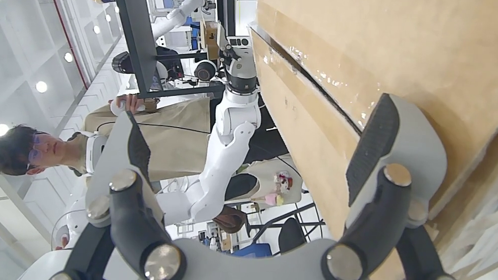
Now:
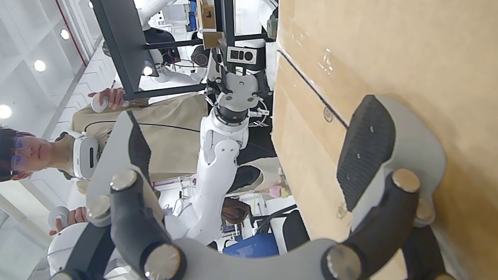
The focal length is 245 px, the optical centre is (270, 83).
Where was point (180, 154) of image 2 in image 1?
[183, 152]
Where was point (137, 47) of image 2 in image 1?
[150, 57]
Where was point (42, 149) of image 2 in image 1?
[57, 146]
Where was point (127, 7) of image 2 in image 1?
[144, 22]
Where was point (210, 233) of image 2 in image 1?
[211, 208]
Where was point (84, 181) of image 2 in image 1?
[91, 179]
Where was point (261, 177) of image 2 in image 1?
[257, 185]
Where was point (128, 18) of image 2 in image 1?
[145, 31]
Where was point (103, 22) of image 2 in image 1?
[127, 30]
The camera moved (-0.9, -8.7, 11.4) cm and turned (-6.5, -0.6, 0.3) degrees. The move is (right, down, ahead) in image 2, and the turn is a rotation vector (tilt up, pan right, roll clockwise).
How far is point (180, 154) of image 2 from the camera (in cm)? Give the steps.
Same point in image 1: (183, 152)
Lens distortion: small
With the camera's turn undone = (183, 152) rotated by (6.5, 0.6, -0.3) degrees = (188, 123)
Parallax in y = 123 − 154 = -31 px
Pixels from centre = 123 − 83 = 40 px
Depth = (focal length × move down − pixels from centre × move ahead) ÷ parallax = (245 × (-8.7) − 40 × 11.4) ÷ (-31) = (-2131.5 − 456) ÷ (-31) = -2587.5 ÷ (-31) = 83.5 cm
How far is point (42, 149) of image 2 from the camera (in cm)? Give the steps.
Same point in image 1: (57, 146)
Lens distortion: too large to triangulate
Depth ≈ 80.4 cm
